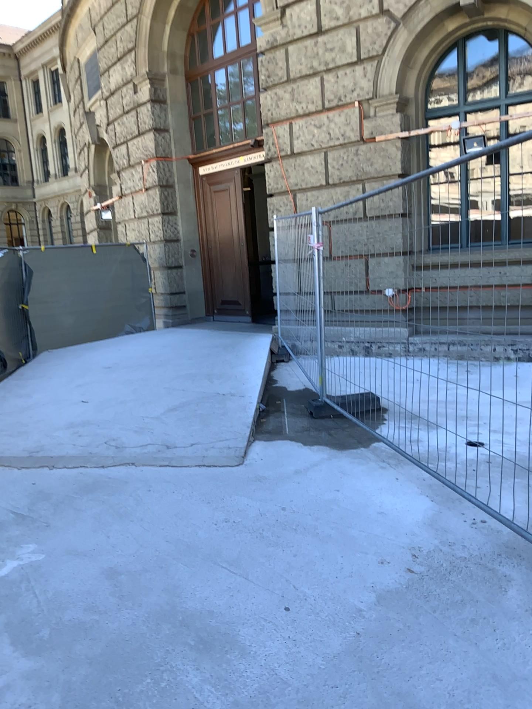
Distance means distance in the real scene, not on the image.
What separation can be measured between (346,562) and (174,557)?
86 cm

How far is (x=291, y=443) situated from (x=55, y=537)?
210 centimetres

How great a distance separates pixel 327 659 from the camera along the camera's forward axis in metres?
2.16

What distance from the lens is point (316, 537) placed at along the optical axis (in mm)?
3139

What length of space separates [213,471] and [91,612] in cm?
183

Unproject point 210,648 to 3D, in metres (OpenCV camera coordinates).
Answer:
(-0.22, 1.13, 2.25)

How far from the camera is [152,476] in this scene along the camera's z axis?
423cm

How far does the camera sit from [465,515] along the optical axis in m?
3.35

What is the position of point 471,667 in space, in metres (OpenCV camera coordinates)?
(0.72, 1.11, 2.09)

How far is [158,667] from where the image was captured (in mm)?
2152

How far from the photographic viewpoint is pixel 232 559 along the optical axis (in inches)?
116

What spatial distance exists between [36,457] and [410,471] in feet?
9.57

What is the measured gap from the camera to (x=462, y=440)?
14.6 feet

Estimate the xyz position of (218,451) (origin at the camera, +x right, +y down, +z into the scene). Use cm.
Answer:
(-38, 78, 465)

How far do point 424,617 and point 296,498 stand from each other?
4.58 feet

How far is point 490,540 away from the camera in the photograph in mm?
3021

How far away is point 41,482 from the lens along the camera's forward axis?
4215mm
